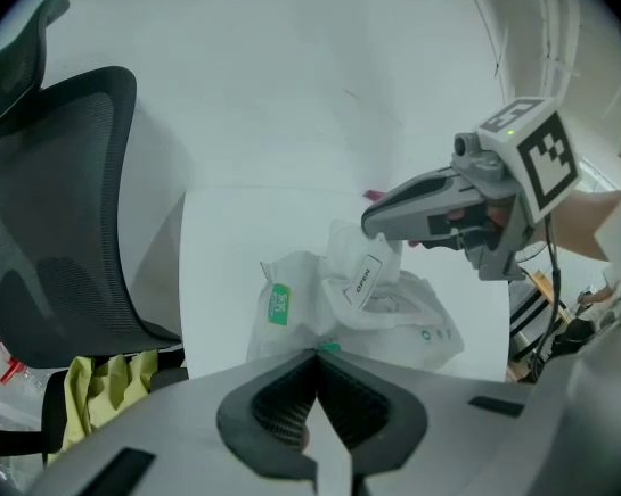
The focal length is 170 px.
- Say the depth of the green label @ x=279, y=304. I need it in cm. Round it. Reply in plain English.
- Looks like 12cm.
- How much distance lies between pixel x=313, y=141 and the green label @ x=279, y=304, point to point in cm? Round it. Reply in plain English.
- Best guess: 46cm.
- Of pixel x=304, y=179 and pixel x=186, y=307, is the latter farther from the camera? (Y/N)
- N.
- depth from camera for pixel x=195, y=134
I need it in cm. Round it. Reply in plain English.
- Pixel x=195, y=134 sits about 29cm away.
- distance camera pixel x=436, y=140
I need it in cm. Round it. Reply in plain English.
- The depth is 68cm.
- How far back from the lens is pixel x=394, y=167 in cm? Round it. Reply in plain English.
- Somewhere near 65cm.
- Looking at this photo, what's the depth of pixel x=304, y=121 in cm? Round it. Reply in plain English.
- That's 39cm.
